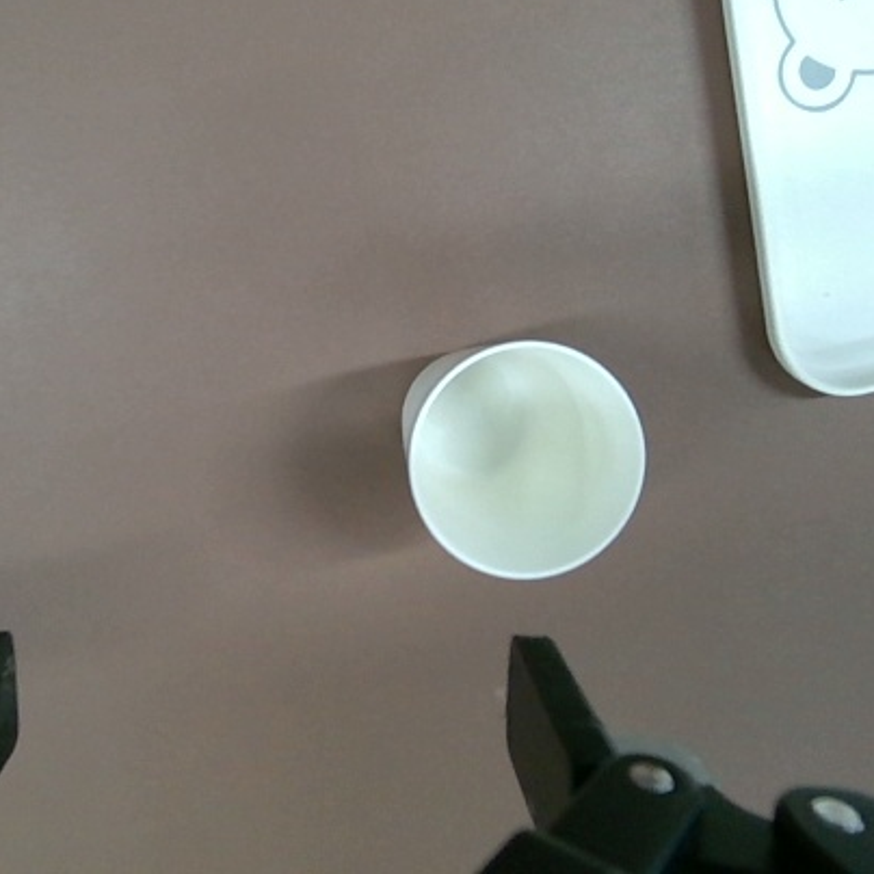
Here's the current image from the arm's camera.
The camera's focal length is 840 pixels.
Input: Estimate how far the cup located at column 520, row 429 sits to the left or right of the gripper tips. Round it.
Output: right 0.10 meters
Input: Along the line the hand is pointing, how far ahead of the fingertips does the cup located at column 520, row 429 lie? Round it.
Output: 0.19 meters
